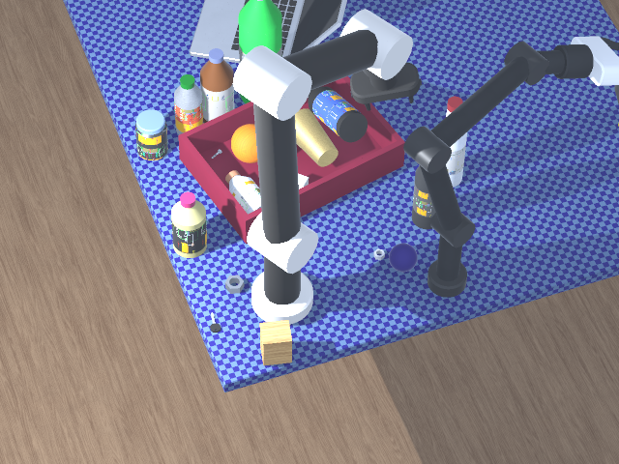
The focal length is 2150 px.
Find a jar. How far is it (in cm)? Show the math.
Pixel: (151, 134)
Edges: (150, 109), (153, 159)
Size in the image = sqrt((153 - 150)^2 + (159 - 109)^2) = 50 px
Physical size ≈ 10.6 cm
Distance from the camera = focal length * physical size / size in the image = 2150 * 10.6 / 50 = 455.8 cm
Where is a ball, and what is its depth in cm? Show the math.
Pixel: (402, 257)
Edges: (389, 257), (417, 257)
Size in the image = 417 - 389 = 28 px
Physical size ≈ 5.5 cm
Distance from the camera = focal length * physical size / size in the image = 2150 * 5.5 / 28 = 422.3 cm
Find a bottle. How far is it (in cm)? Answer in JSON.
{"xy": [217, 86], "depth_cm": 436.3}
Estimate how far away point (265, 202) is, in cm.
390.4
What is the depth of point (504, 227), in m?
4.317
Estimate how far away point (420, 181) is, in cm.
420.6
